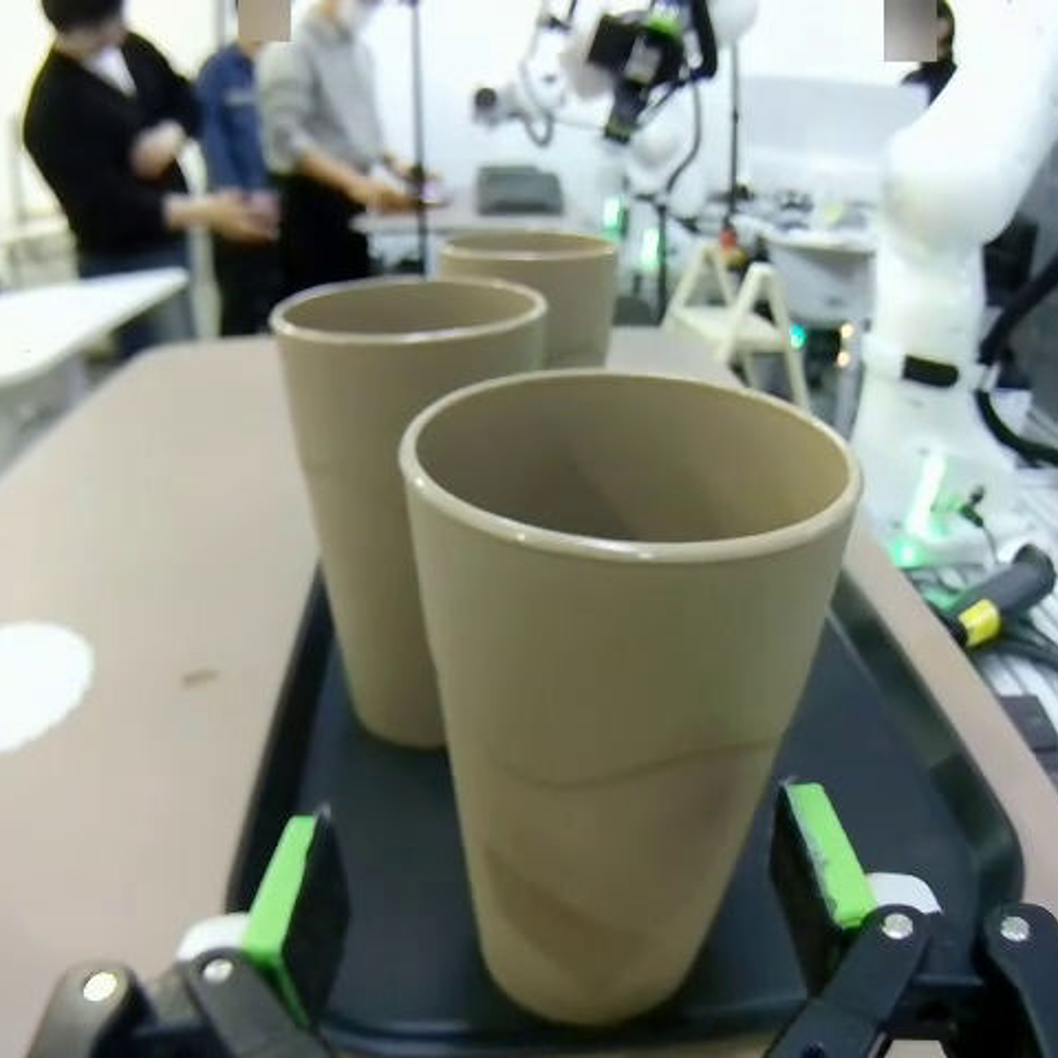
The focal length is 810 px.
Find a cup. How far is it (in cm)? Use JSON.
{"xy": [633, 787], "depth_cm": 13.5}
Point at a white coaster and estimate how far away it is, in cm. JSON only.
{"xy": [12, 682], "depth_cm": 33.4}
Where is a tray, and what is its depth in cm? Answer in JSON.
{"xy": [413, 992], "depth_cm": 20.9}
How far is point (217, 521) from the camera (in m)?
0.470
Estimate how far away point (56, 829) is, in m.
0.260
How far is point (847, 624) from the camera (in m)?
0.359
